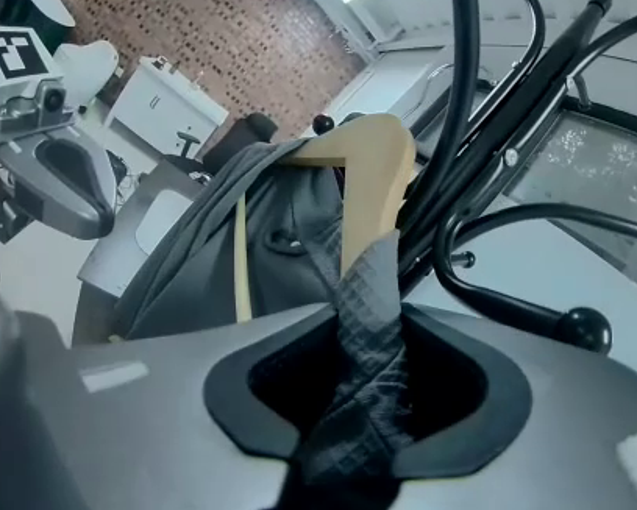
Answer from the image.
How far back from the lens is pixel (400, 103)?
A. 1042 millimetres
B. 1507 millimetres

B

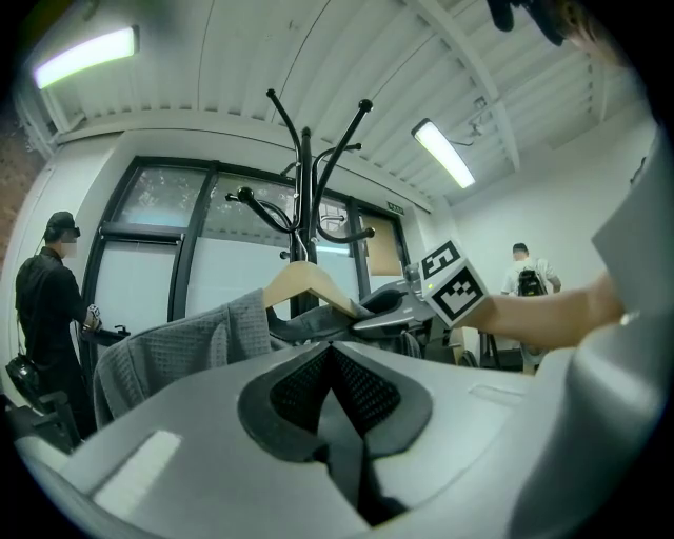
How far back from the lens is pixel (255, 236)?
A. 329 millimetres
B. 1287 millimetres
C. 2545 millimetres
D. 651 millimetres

B

